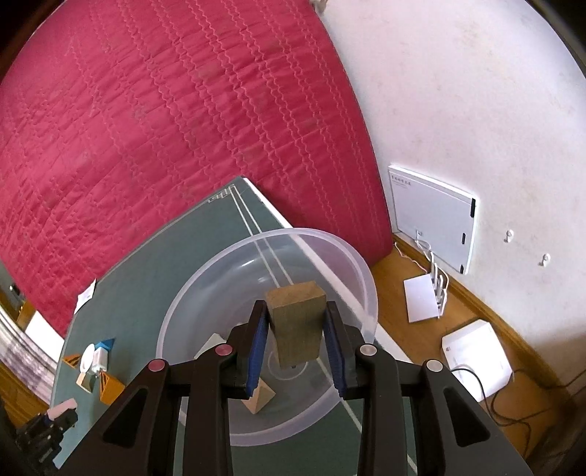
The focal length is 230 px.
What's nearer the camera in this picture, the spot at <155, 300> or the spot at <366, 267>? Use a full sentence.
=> Measured from the camera, the closer of the spot at <155, 300> and the spot at <366, 267> is the spot at <366, 267>.
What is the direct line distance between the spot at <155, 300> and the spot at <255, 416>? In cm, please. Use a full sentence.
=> The distance of the spot at <155, 300> from the spot at <255, 416> is about 28.0 cm.
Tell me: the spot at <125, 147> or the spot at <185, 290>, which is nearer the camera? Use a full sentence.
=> In this photo, of the spot at <125, 147> and the spot at <185, 290>, the one closer to the camera is the spot at <185, 290>.
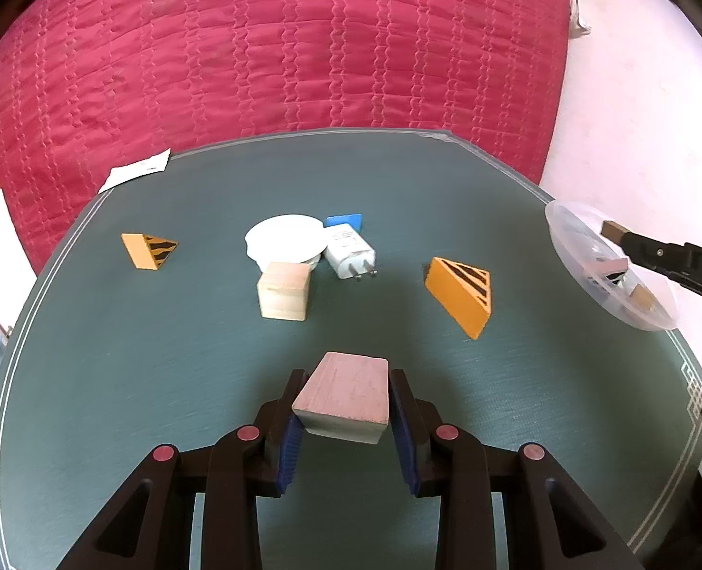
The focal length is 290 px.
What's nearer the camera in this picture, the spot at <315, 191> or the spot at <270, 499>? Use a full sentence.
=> Measured from the camera, the closer of the spot at <315, 191> and the spot at <270, 499> is the spot at <270, 499>.
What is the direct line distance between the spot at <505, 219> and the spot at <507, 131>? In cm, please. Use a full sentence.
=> The distance of the spot at <505, 219> from the spot at <507, 131> is about 63.0 cm.
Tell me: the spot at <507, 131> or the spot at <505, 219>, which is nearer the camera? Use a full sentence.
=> In this photo, of the spot at <507, 131> and the spot at <505, 219>, the one closer to the camera is the spot at <505, 219>.
